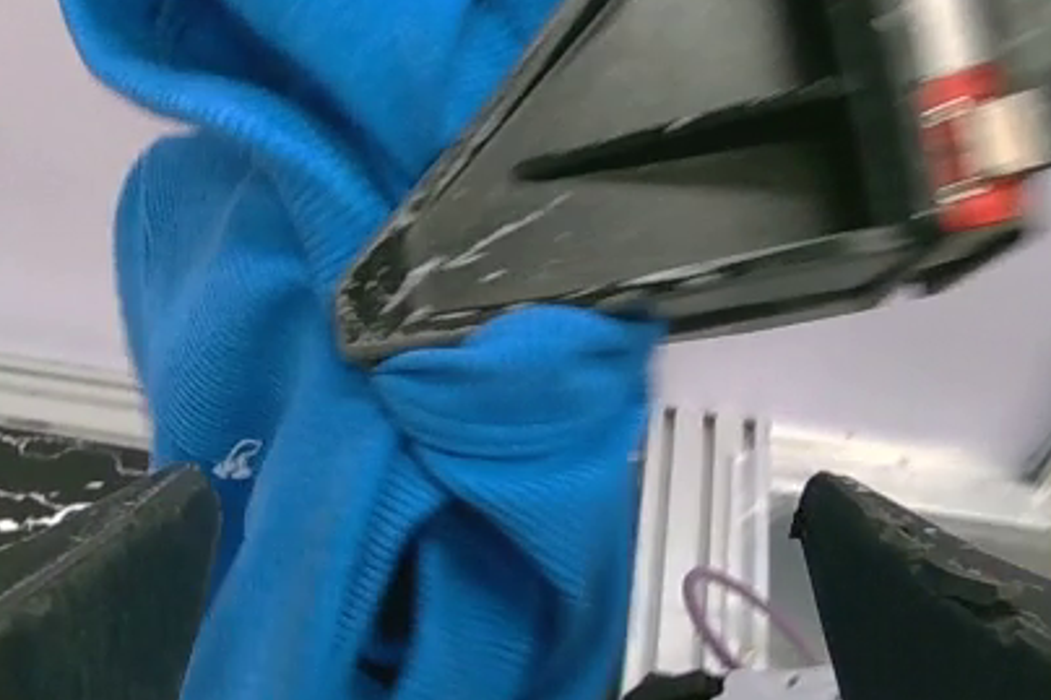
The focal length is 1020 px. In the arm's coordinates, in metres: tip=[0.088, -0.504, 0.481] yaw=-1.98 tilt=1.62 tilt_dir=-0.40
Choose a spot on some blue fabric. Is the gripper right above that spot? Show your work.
Blue fabric: pixel (409, 644)
Where the gripper would land: (513, 497)
Gap right in the image ≈ -0.015 m
Gap up in the image ≈ -0.013 m
Image right, in the arm's axes = (cos(yaw), sin(yaw)) = (cos(-1.98), sin(-1.98)) = (-0.398, -0.917)
Image up, in the arm's axes = (-sin(yaw), cos(yaw)) = (0.917, -0.398)
Move = gap right × image right + gap up × image up = -0.015 × (-0.398, -0.917) + (-0.013) × (0.917, -0.398) = (-0.006, 0.019) m
New position = tip + move = (0.088, -0.504) + (-0.006, 0.019) = (0.082, -0.485) m
Length of the move = √((-0.006)² + 0.019²) = 0.01992 m
Lined up (within 0.02 m)? 0.01992 < 0.02, so yes
